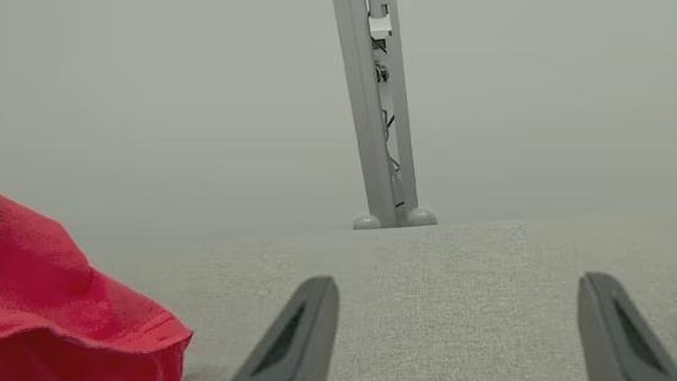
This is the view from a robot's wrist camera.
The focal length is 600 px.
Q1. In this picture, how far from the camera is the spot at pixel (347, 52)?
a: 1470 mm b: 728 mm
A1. b

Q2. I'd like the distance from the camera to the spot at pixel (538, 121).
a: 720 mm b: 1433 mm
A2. a

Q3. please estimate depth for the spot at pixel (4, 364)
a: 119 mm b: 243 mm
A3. b

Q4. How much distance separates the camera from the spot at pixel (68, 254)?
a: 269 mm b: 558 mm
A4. a

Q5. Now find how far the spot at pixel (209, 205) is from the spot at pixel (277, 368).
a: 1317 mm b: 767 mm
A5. b

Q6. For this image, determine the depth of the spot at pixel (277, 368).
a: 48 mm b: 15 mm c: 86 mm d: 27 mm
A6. c

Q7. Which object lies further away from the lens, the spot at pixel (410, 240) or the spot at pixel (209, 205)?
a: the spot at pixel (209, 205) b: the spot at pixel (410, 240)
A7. a

